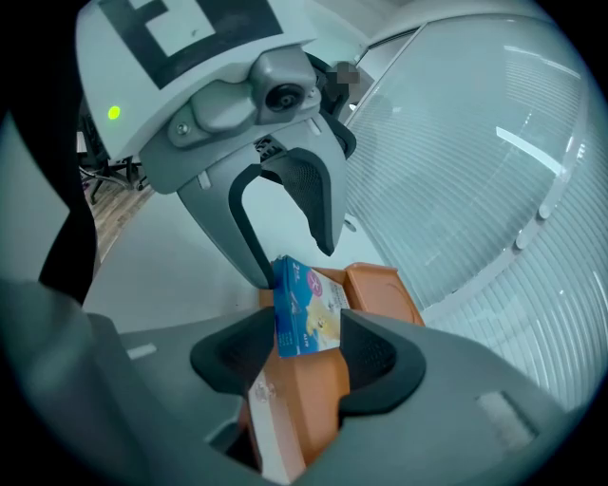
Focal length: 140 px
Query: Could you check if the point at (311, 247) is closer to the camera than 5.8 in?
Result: no
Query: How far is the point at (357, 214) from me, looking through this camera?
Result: roughly 24.5 in
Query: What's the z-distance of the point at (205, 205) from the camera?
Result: roughly 3.2 in
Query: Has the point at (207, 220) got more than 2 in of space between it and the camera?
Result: yes
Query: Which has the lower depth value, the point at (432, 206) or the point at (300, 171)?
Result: the point at (300, 171)
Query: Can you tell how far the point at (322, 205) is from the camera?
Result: roughly 4.8 in
